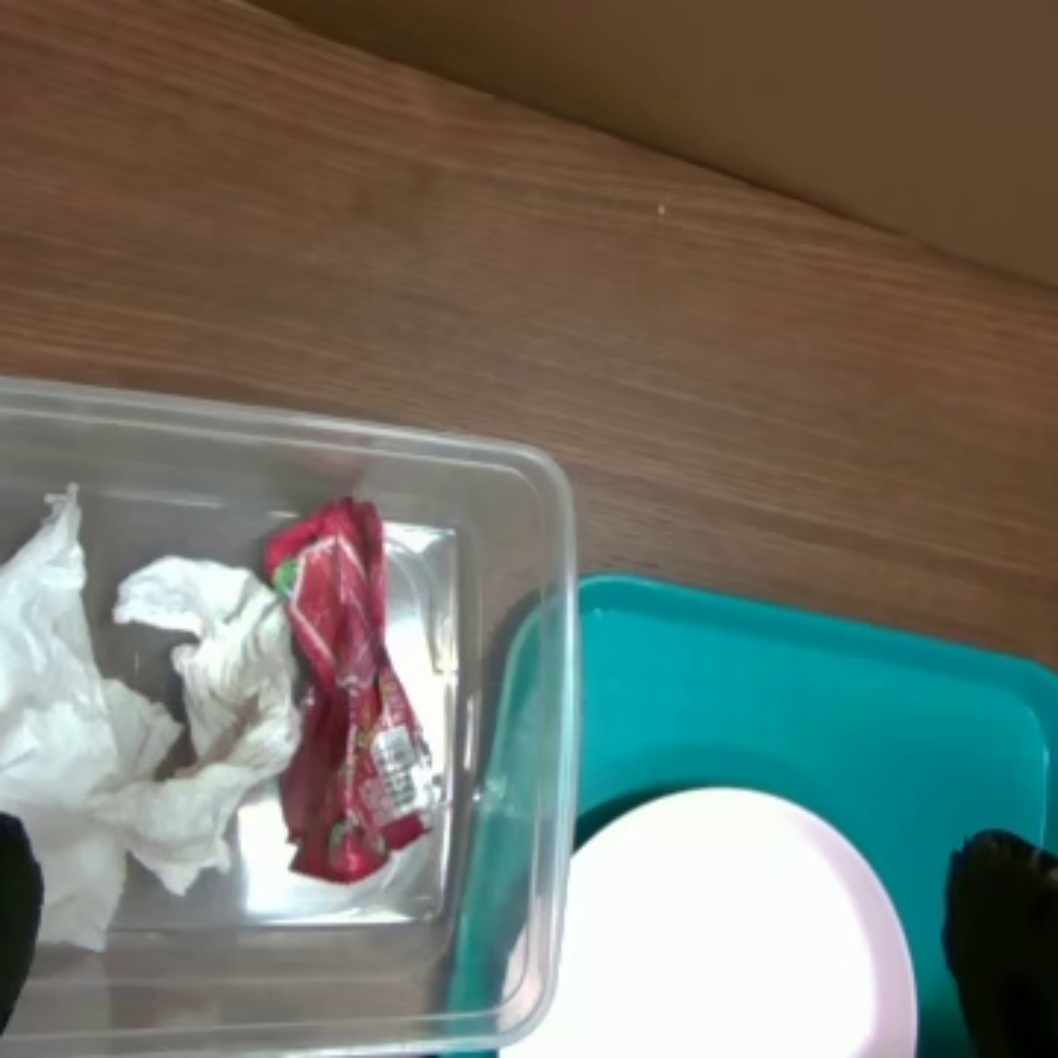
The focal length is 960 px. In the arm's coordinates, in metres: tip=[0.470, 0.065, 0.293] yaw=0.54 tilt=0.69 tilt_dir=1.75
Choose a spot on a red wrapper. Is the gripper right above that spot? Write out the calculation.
Red wrapper: pixel (354, 783)
Going straight down, the gripper lands at: (290, 747)
Gap right in the image ≈ 0.023 m
Gap up in the image ≈ -0.013 m
Image right, in the arm's axes = (cos(yaw), sin(yaw)) = (cos(0.54), sin(0.54)) = (0.858, 0.514)
Image up, in the arm's axes = (-sin(yaw), cos(yaw)) = (-0.514, 0.858)
Move = gap right × image right + gap up × image up = 0.023 × (0.858, 0.514) + (-0.013) × (-0.514, 0.858) = (0.026, 0.001) m
Goal = tip + move = (0.470, 0.065) + (0.026, 0.001) = (0.496, 0.066) m
Distance to move = √(0.026² + 0.001²) = 0.026 m
Lined up (within 0.02 m)? 0.026 ≥ 0.02, so no
